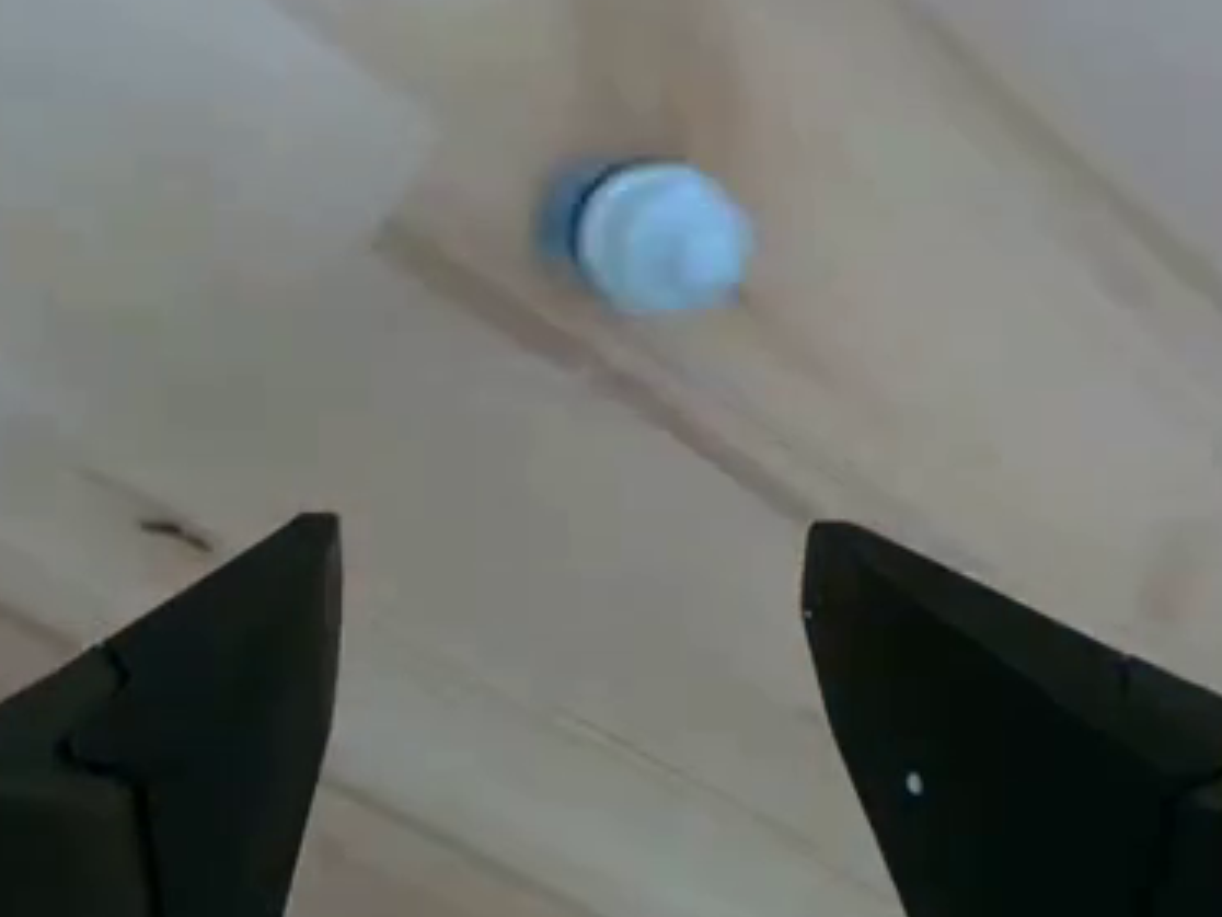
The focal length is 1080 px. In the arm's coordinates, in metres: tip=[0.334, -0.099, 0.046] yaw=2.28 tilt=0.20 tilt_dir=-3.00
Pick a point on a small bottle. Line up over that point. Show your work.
Small bottle: pixel (648, 228)
Where the gripper would land: (513, 437)
Error right in the picture ≈ 0.017 m
Error up in the picture ≈ 0.032 m
Picture right, in the arm's axes = (cos(yaw), sin(yaw)) = (cos(2.28), sin(2.28)) = (-0.651, 0.759)
Picture up, in the arm's axes = (-sin(yaw), cos(yaw)) = (-0.759, -0.651)
Move = error right × picture right + error up × picture up = 0.017 × (-0.651, 0.759) + 0.032 × (-0.759, -0.651) = (-0.035, -0.008) m
Goal = tip + move = (0.334, -0.099) + (-0.035, -0.008) = (0.299, -0.107) m
Length of the move = √((-0.035)² + (-0.008)²) = 0.036 m
Lined up already (within 0.02 m)? 0.036 ≥ 0.02, so no
